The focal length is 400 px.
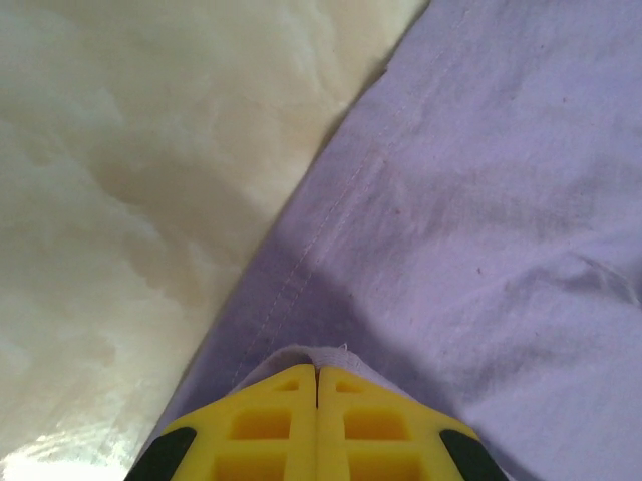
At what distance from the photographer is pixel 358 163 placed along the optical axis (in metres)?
0.150

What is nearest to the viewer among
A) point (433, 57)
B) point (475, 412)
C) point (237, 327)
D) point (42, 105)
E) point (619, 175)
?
point (42, 105)

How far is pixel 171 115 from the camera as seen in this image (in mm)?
118

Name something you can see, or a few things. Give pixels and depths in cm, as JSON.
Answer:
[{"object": "table", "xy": [100, 150], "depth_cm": 11.0}]

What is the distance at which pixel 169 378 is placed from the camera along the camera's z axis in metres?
0.125

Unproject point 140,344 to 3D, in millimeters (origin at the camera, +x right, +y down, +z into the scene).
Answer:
(-53, 31, 120)

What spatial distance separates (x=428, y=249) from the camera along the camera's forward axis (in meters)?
0.165

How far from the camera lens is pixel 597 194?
20.6cm

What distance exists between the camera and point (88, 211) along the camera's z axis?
11.0 cm

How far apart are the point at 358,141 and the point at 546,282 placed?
0.408 feet

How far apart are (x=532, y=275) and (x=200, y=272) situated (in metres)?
0.157

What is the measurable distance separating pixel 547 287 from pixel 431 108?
0.357 feet

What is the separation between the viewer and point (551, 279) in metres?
0.198

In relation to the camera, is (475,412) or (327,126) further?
(475,412)

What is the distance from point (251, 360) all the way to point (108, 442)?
49 millimetres

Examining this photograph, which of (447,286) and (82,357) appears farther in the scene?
(447,286)

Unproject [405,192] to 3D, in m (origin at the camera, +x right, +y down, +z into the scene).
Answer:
(0.037, -0.021, 0.160)

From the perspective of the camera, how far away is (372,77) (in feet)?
0.491
